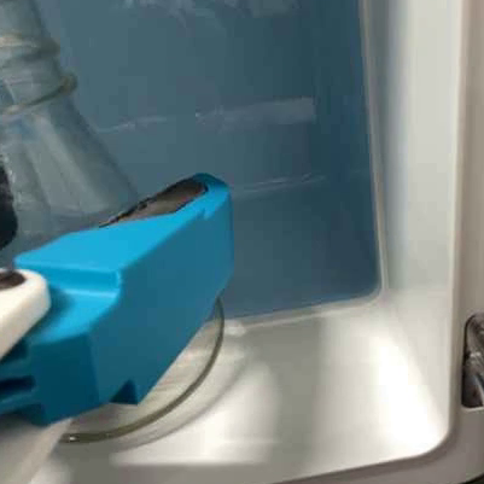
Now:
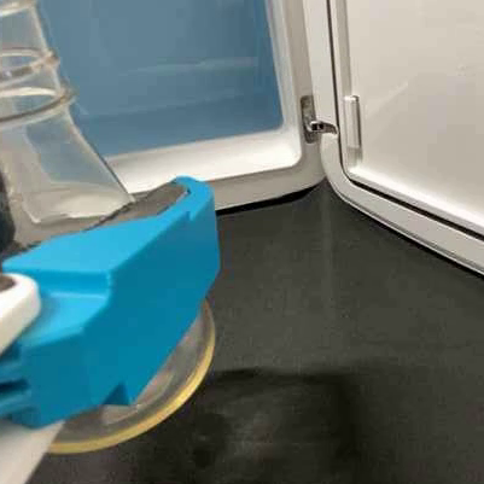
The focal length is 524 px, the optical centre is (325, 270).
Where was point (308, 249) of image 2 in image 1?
out of view
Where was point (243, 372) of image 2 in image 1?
out of view
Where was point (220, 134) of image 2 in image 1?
[250, 304]
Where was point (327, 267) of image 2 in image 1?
out of view
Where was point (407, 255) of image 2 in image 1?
out of view
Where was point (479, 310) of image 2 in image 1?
out of view
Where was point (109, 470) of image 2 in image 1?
out of view
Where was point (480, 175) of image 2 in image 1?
out of view
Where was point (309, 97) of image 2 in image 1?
out of view
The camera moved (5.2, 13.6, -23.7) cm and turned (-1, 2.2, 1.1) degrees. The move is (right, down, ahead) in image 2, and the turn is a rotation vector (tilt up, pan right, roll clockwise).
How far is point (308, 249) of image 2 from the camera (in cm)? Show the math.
In image 1: out of view, so can't triangulate
Estimated depth ~ 35.3 cm
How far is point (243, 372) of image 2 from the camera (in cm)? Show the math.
In image 1: out of view, so can't triangulate
Estimated depth ~ 26.6 cm
